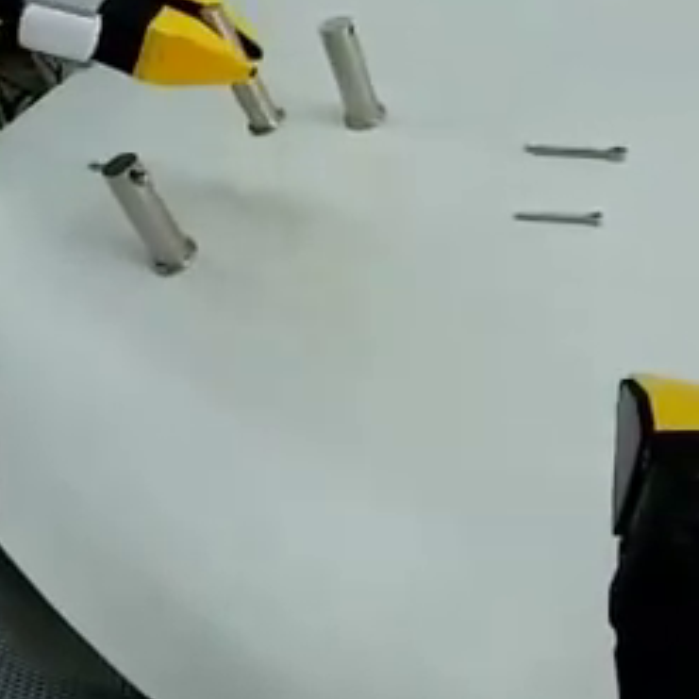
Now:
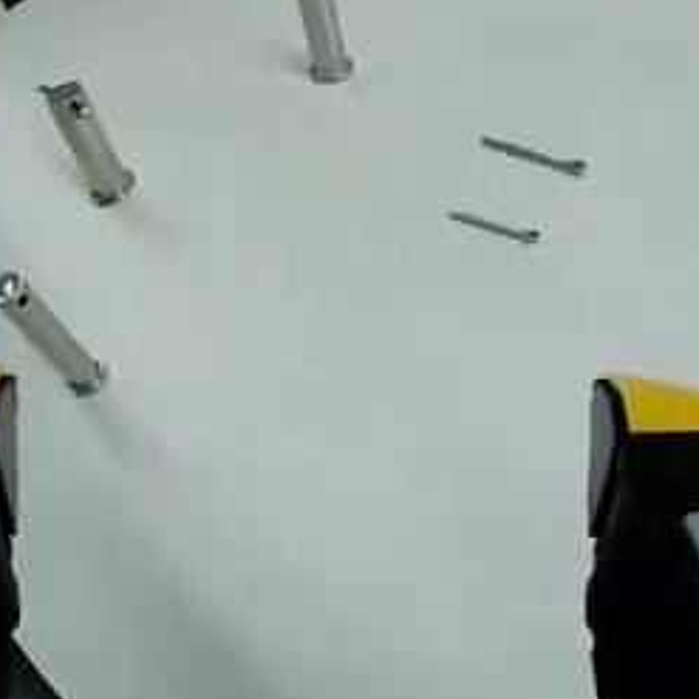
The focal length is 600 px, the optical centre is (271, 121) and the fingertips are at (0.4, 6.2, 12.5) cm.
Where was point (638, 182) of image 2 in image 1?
[675, 157]
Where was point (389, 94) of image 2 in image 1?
[426, 128]
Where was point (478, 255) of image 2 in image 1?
[543, 255]
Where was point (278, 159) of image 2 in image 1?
[336, 203]
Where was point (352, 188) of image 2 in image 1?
[413, 215]
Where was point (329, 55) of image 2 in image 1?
[362, 102]
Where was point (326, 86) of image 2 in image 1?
[364, 132]
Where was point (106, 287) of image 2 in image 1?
[186, 349]
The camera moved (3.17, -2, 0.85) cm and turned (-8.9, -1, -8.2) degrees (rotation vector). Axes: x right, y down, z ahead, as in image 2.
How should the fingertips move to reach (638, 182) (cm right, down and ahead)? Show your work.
Match in image 1: (675, 157)
Lens distortion: too large to triangulate
Depth by eye ≈ 22.5 cm
Right of the camera ≈ 16.0 cm
Down from the camera ≈ 2.7 cm
From the fingertips = (right, down, depth) − fingertips = (16.0, 2.7, 22.5) − (0.4, 6.2, 12.5) = (15.6, -3.5, 10.0) cm
Between the fingers? no
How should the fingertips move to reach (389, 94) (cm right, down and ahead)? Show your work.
Match in image 1: (426, 128)
Lens distortion: small
Corrected for the turn = (426, 128) rotated by (8.9, 1, 8.2) degrees = (443, 58)
Parallax in x = 443 − 389 = 54 px
Pixels from centre = 443 − 271 = 172 px
Depth = (focal length × move right − pixels from centre × move ahead) / parallax = (600 × 3.17 − 172 × 0.85) / 54 = (1902 − 146.2) / 54 = 1755.8 / 54 = 32.5 cm
Right of the camera = (x − centre x) × depth / focal length = (389 − 271) × 32.5 / 600 = 6.4 cm
Down from the camera = (y − centre y) × depth / focal length = (94 − 121) × 32.5 / 600 = -1.5 cm
From the fingertips = (right, down, depth) − fingertips = (6.4, -1.5, 32.5) − (0.4, 6.2, 12.5) = (6.0, -7.7, 20.0) cm
Between the fingers? no
